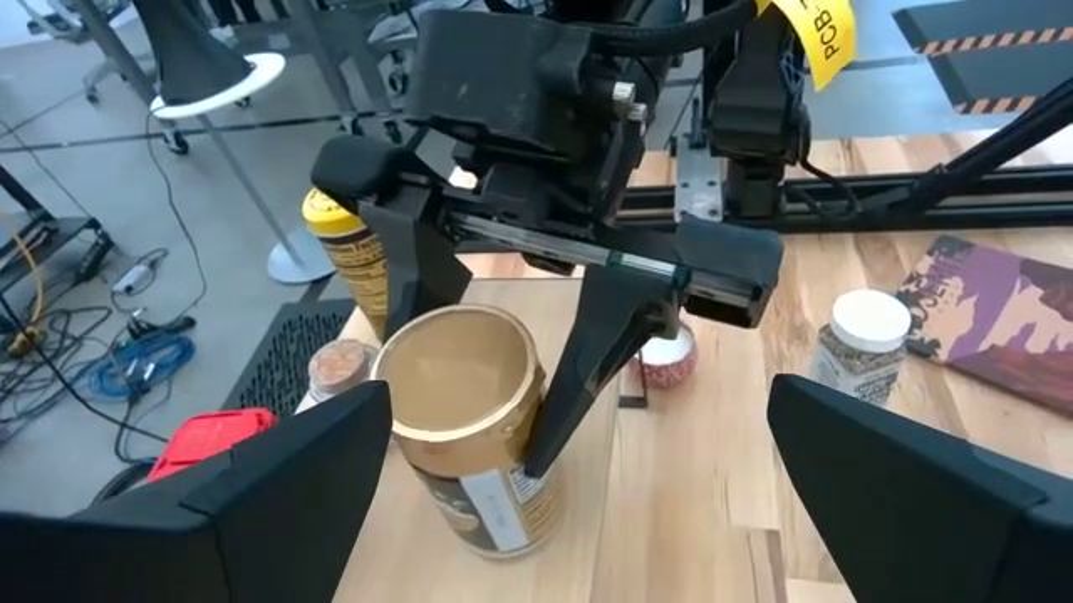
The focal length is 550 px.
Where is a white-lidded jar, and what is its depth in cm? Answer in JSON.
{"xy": [859, 359], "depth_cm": 35.5}
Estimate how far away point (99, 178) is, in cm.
289.7
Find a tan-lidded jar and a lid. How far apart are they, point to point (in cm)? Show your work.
Tan-lidded jar: pixel (460, 369), depth ≈ 19.5 cm
Lid: pixel (869, 315), depth ≈ 35.3 cm
Offset in the image plane ≈ 24.4 cm
Depth offset = 35.3 - 19.5 = 15.8 cm
Distance = √(offset in the image plane² + depth offset²) = √(24.4² + 15.8²) = 29.1 cm
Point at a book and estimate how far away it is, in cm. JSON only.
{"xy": [984, 295], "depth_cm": 46.4}
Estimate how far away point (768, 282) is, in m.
0.16
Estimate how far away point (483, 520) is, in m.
0.22
